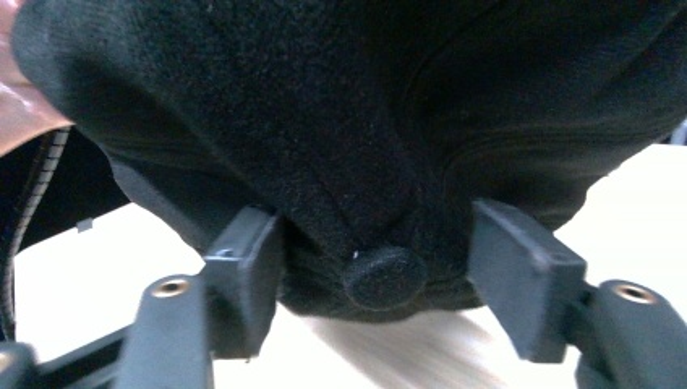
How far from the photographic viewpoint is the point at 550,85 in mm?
96

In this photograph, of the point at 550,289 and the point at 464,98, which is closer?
the point at 550,289

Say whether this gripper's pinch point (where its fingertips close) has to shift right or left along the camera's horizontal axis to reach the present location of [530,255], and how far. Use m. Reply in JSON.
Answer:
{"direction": "right", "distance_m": 0.030}

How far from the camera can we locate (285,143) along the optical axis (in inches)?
3.59

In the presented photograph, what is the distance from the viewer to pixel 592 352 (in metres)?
0.065

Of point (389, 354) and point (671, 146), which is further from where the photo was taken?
point (671, 146)

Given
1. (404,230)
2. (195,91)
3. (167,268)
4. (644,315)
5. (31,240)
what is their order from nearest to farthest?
(644,315)
(195,91)
(404,230)
(167,268)
(31,240)

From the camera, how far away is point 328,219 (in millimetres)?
104

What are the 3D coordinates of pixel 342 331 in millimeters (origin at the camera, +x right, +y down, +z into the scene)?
(0, 100, 256)

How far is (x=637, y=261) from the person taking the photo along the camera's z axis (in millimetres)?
255

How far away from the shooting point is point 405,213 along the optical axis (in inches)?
4.29

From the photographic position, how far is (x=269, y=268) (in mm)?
82

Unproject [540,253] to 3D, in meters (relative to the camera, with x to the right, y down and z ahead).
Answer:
(0.040, 0.012, 0.071)

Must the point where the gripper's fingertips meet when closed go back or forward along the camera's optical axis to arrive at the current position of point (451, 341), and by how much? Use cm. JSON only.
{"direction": "forward", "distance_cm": 11.8}

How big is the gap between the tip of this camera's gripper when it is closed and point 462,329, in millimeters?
166

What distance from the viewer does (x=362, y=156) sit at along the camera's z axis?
96 mm

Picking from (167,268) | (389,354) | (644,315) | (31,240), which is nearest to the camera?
(644,315)

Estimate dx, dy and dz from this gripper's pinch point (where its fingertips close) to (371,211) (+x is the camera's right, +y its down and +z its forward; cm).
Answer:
(0.0, -0.1, -0.7)

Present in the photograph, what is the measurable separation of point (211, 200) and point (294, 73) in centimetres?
6.4

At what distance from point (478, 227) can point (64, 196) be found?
1.199m

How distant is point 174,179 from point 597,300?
0.406 feet

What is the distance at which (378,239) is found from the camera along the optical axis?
0.363 feet

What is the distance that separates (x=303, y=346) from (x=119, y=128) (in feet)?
0.650

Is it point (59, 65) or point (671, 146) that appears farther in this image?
point (671, 146)

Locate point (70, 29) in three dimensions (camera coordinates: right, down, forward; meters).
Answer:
(-0.067, -0.040, 0.085)

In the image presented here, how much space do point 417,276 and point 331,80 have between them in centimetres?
6.8
